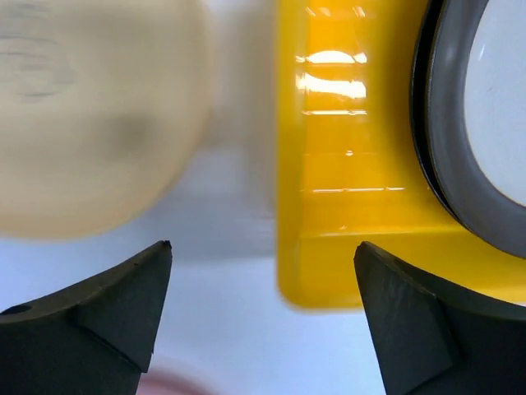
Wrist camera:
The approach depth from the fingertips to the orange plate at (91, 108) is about 0.079 m.
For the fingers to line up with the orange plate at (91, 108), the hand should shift 0.097 m to the left.
